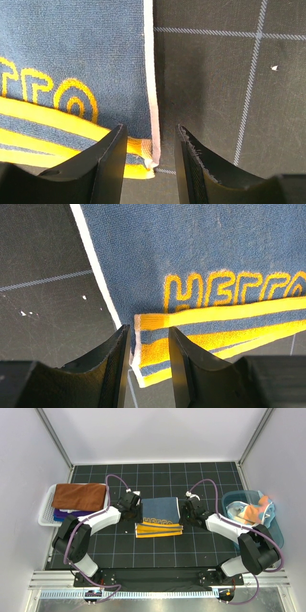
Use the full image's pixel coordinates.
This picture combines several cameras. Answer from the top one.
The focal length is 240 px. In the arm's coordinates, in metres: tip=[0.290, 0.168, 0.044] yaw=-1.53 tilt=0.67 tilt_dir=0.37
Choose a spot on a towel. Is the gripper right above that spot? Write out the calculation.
Towel: pixel (50, 31)
Going straight down, the gripper lands at: (157, 121)
Error right in the picture ≈ -0.079 m
Error up in the picture ≈ 0.062 m
Picture right, in the arm's axes = (cos(yaw), sin(yaw)) = (cos(-1.53), sin(-1.53)) = (0.041, -0.999)
Picture up, in the arm's axes = (-sin(yaw), cos(yaw)) = (0.999, 0.041)
Move = error right * picture right + error up * picture up = -0.079 * (0.041, -0.999) + 0.062 * (0.999, 0.041) = (0.059, 0.081) m
New position = tip + move = (0.290, 0.168) + (0.059, 0.081) = (0.349, 0.249) m
Length of the move = sqrt(0.059^2 + 0.081^2) = 0.100 m
Lined up (within 0.02 m)? 0.100 >= 0.02, so no
